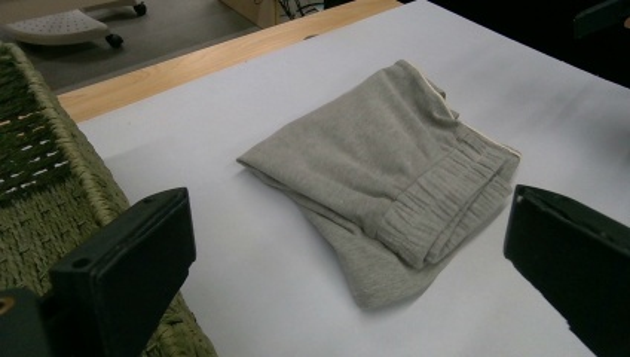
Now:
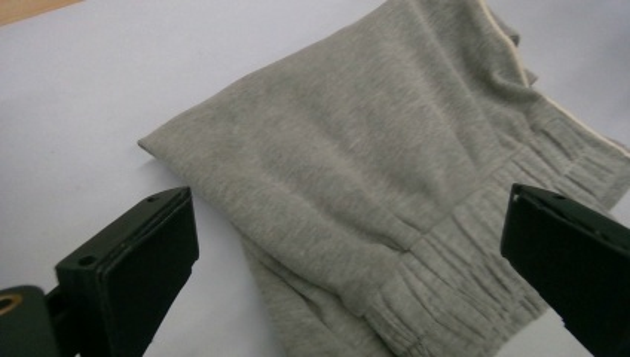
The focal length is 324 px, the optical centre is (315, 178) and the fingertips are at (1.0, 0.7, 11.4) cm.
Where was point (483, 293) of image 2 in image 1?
[436, 217]
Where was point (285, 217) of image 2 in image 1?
[329, 186]
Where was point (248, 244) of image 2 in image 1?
[309, 203]
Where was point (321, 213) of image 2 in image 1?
[348, 186]
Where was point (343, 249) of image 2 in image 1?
[362, 198]
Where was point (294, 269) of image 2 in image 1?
[338, 211]
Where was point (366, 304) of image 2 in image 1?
[377, 224]
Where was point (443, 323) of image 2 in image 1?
[417, 227]
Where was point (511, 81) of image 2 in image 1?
[444, 116]
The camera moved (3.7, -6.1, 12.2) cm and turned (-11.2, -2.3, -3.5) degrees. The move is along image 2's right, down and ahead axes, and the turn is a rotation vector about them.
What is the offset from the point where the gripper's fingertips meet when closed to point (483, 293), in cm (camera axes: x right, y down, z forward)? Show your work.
Same point in image 1: (436, 217)
Lens distortion: small
Corrected for the turn = (436, 217) rotated by (11.2, 2.3, 3.5) degrees = (450, 161)
Shift in y = 161 - 293 = -132 px
Pixels from centre = 161 - 178 = -17 px
Depth = (focal length × move down - pixels from centre × move ahead) / shift = (324 × (-6.1) - (-17) × 12.2) / (-132) = (-1976.4 - (-207.4)) / (-132) = -1769 / (-132) = 13.4 cm
Right of the camera = (x - centre x) × depth / focal length = (483 - 315) × 13.4 / 324 = 6.9 cm
Down from the camera = (y - centre y) × depth / focal length = (293 - 178) × 13.4 / 324 = 4.8 cm
From the fingertips = (right, down, depth) - fingertips = (6.9, 4.8, 13.4) - (1.0, 0.7, 11.4) = (5.9, 4.1, 2.0) cm
Between the fingers? no
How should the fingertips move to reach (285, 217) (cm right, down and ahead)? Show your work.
Same point in image 1: (329, 186)
Lens distortion: small
Corrected for the turn = (329, 186) rotated by (11.2, 2.3, 3.5) degrees = (344, 123)
Shift in y = 123 - 217 = -94 px
Pixels from centre = 123 - 178 = -55 px
Depth = (focal length × move down - pixels from centre × move ahead) / shift = (324 × (-6.1) - (-55) × 12.2) / (-94) = (-1976.4 - (-671)) / (-94) = -1305.4 / (-94) = 13.9 cm
Right of the camera = (x - centre x) × depth / focal length = (285 - 315) × 13.9 / 324 = -1.3 cm
Down from the camera = (y - centre y) × depth / focal length = (217 - 178) × 13.9 / 324 = 1.7 cm
From the fingertips = (right, down, depth) - fingertips = (-1.3, 1.7, 13.9) - (1.0, 0.7, 11.4) = (-2.3, 1.0, 2.5) cm
Between the fingers? no
